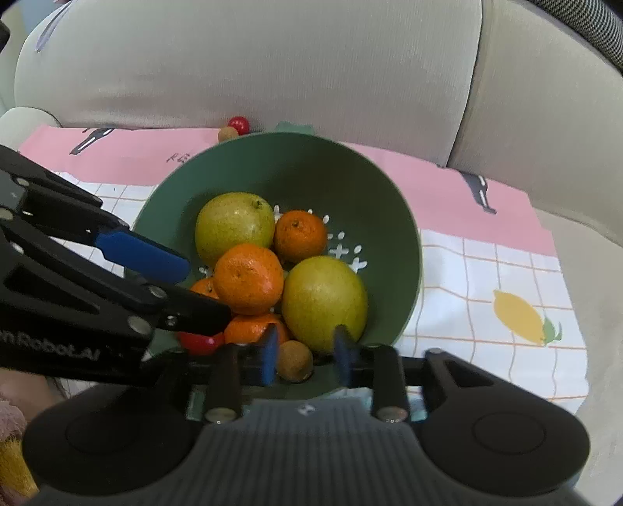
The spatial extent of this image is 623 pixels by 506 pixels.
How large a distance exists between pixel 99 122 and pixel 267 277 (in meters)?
0.486

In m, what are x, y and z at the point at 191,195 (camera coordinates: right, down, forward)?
(-0.095, -0.055, 0.223)

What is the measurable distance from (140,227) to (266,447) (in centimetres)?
19.5

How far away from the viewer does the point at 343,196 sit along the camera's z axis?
23.6 centimetres

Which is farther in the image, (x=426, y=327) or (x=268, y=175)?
(x=268, y=175)

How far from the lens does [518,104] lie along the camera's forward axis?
26.7cm

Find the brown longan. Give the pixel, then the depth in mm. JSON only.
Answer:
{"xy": [293, 365], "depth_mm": 161}

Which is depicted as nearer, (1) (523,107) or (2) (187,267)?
(2) (187,267)

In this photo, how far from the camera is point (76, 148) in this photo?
329 mm

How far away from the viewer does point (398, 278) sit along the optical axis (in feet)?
0.606

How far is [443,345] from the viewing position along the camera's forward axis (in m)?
0.198

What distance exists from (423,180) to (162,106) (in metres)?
0.386

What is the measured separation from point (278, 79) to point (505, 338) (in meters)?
0.377

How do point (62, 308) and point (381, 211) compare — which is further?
point (381, 211)

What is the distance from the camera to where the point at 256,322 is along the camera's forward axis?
0.617ft

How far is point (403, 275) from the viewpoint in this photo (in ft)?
0.587

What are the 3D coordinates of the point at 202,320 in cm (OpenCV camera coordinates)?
(-4.4, 2.4, 11.4)

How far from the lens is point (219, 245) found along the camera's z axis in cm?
20.4
